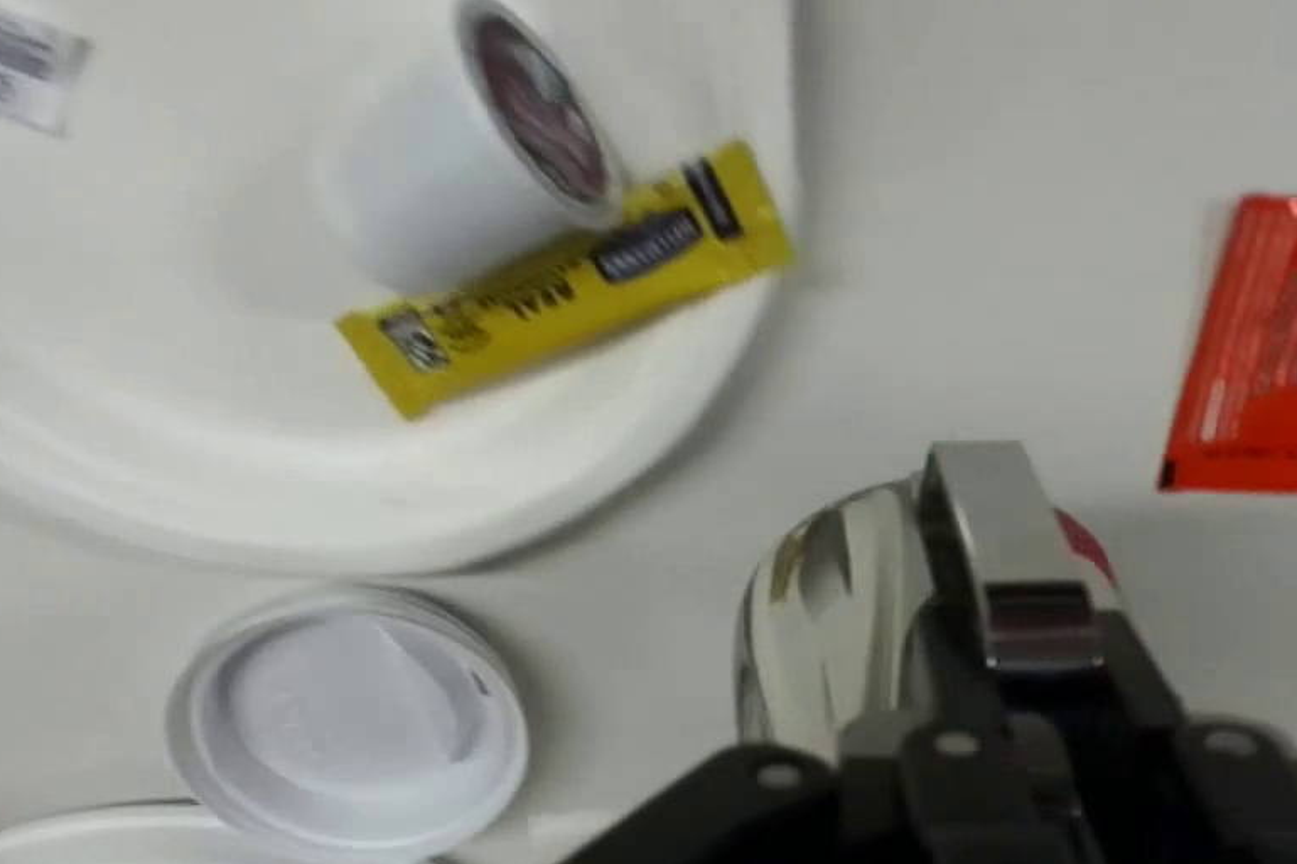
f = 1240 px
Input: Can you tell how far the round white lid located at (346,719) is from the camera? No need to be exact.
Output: Close to 35 centimetres.
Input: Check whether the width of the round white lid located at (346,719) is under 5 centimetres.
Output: No.
